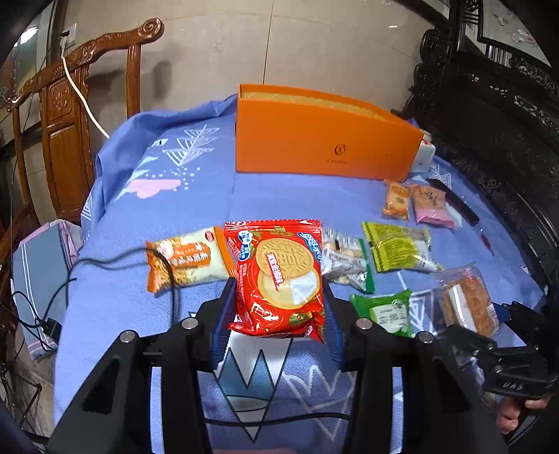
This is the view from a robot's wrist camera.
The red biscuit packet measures 4.3 cm across.
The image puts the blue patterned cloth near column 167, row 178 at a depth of 29.6 cm.
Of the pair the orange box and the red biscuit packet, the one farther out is the orange box.
